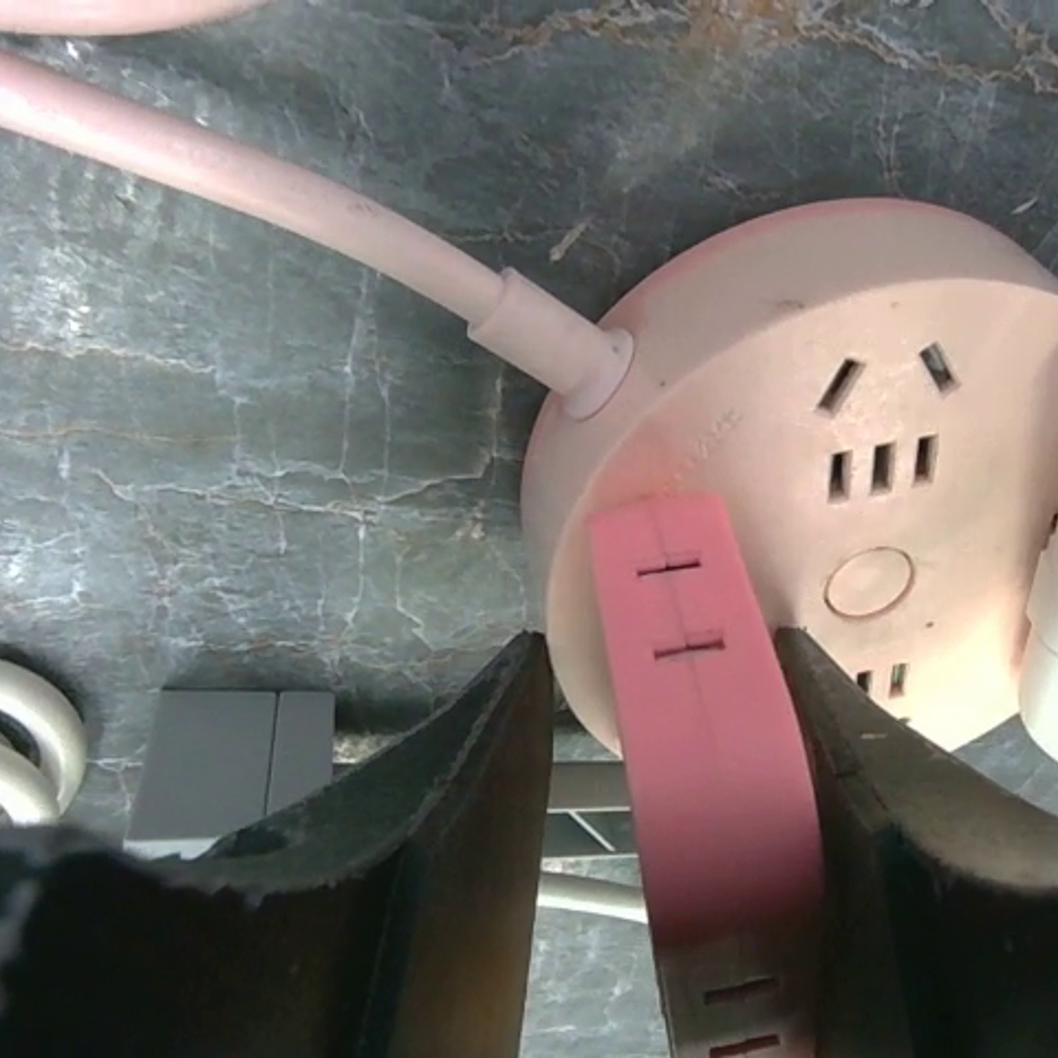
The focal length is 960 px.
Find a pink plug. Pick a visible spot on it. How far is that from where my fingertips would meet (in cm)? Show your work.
Where the fingertips would meet: at (659, 652), depth ≈ 14.9 cm
Pink plug: at (706, 761), depth ≈ 9.5 cm
Ahead = object depth − fingertip depth = 9.5 − 14.9 = -5.4 cm
Right of the fingertips ≈ 0.5 cm
Down from the fingertips ≈ 0.4 cm
Total distance = √(ahead² + right² + down²) = √((-5.4)² + 0.5² + 0.4²) = 5.4 cm
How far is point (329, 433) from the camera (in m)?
0.142
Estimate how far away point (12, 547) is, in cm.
14.1
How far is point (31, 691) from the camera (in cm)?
15.0
